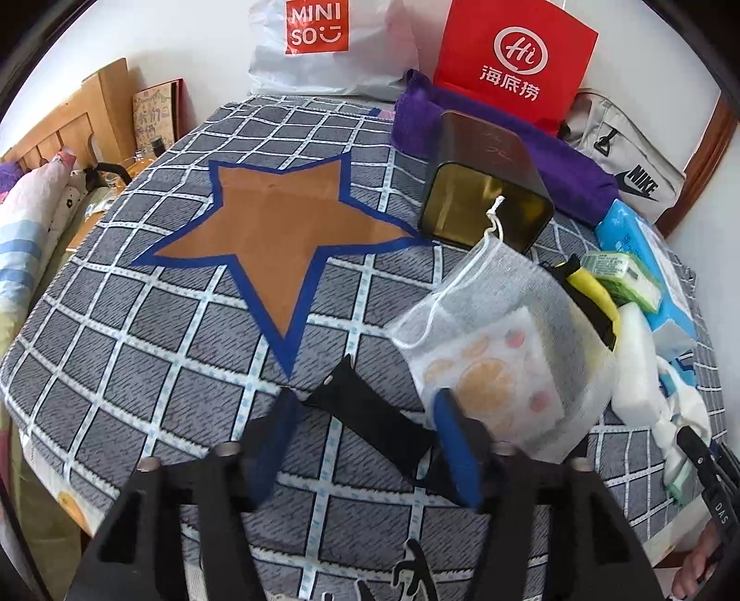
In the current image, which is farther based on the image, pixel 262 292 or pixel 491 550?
pixel 262 292

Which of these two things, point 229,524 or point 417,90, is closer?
point 229,524

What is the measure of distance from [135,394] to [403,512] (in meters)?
0.143

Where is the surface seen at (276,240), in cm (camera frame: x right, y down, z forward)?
(-5.6, -5.0, 16.6)

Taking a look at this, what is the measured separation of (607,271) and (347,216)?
0.639 feet

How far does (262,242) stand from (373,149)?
0.500ft

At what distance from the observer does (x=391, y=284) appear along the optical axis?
0.528 feet

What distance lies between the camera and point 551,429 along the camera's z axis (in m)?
0.106

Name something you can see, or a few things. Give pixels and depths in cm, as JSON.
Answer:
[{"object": "bed cover", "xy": [138, 361], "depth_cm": 11.5}, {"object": "orange-brown star", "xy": [281, 222], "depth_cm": 17.3}]

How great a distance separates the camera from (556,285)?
115 mm

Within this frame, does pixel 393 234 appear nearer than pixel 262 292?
No

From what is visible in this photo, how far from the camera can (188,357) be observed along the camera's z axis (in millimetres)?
123

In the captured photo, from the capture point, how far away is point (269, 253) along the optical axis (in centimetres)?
16.0

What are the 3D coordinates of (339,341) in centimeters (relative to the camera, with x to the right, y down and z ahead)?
(-1.3, 1.0, 13.9)

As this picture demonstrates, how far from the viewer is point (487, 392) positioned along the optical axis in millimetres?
117

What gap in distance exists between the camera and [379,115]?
28.9 cm

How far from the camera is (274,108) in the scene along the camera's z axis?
26.8cm

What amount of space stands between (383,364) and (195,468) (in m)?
0.095
